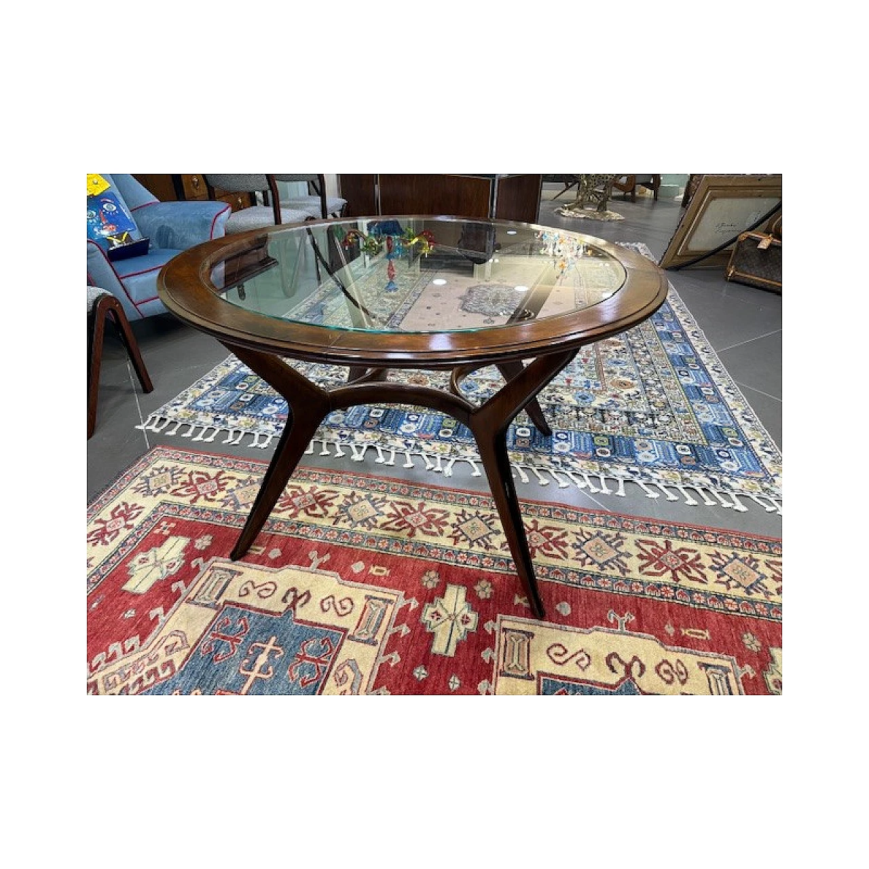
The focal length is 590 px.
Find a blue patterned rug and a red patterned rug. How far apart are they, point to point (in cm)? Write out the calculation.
Blue patterned rug: at (586, 409), depth ≈ 203.1 cm
Red patterned rug: at (410, 593), depth ≈ 137.6 cm
Offset across the image ≈ 73.7 cm
Depth offset = 203.1 − 137.6 = 65.5 cm
Total distance = √(offset across the image² + depth offset²) = √(73.7² + 65.5²) = 98.6 cm
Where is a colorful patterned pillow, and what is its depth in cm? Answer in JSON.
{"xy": [112, 220], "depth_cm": 226.4}
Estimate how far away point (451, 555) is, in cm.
145.8
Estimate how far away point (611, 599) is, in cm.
137.3
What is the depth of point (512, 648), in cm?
128.2
